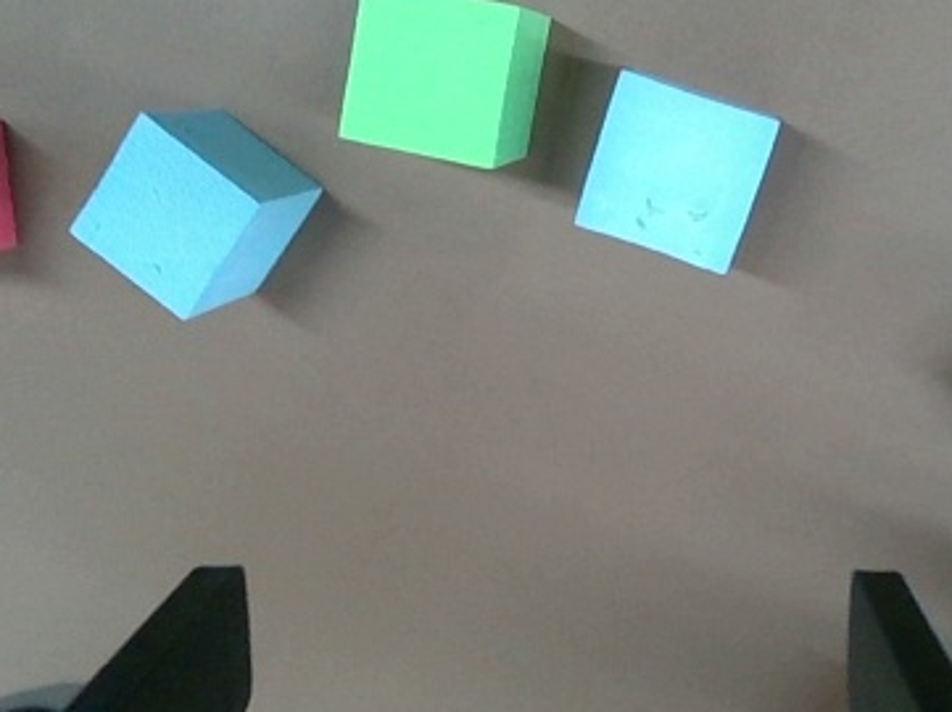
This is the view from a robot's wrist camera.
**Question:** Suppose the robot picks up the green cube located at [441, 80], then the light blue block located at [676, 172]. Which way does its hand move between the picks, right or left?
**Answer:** right

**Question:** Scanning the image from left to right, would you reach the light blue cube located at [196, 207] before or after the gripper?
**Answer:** before

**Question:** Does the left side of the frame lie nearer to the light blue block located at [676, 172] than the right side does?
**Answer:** no

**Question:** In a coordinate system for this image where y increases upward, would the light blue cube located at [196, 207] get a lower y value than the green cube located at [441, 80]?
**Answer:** yes

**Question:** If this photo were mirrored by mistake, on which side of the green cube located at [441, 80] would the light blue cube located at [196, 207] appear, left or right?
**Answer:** right

